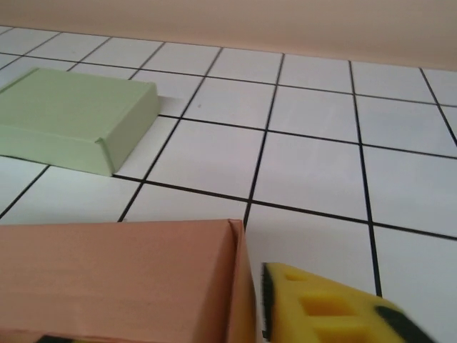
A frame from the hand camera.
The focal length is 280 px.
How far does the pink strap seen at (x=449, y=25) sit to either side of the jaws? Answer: I don't see any pink strap in this image.
